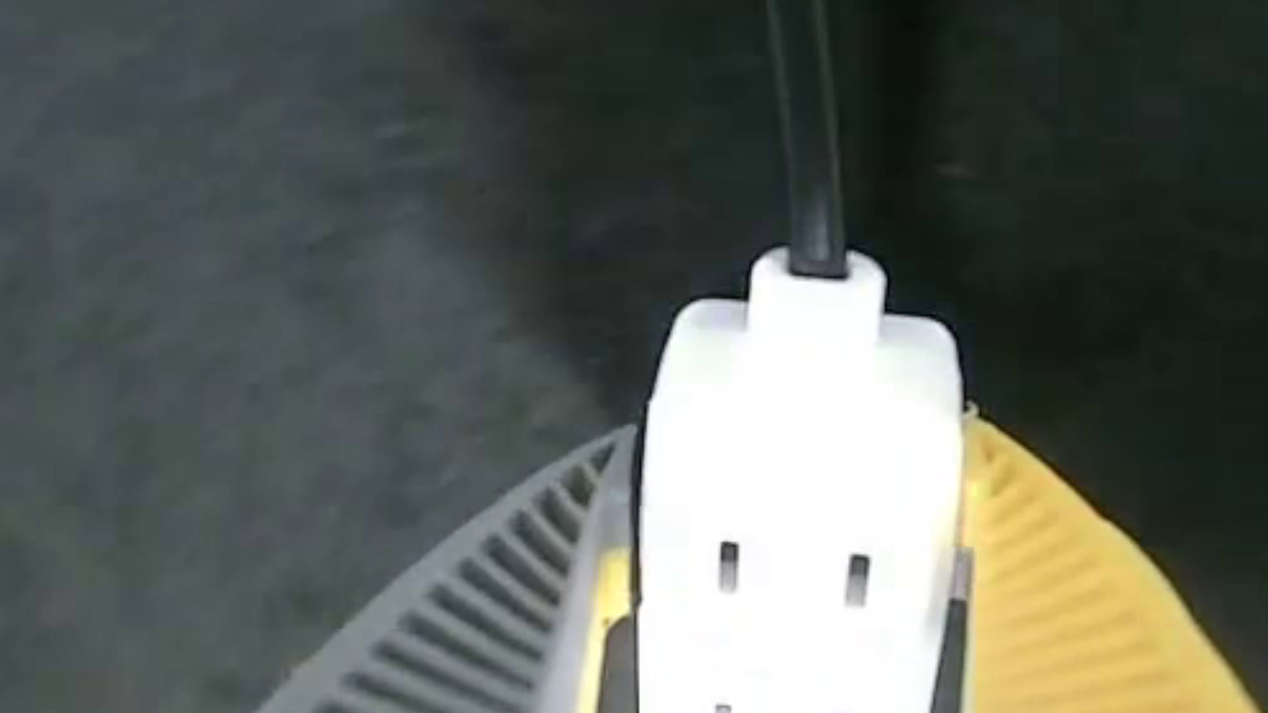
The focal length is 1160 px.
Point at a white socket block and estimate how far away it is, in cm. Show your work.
Location: (809, 405)
Opposite edges: (642, 506), (955, 530)
Size in the image = sqrt((955 - 642)^2 + (530 - 506)^2) = 314 px
Real size ≈ 2.9 cm
Distance = focal length * real size / size in the image = 1160 * 2.9 / 314 = 10.7 cm
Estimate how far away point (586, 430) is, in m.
0.13
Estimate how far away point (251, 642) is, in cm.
14.3
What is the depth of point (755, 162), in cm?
11.2
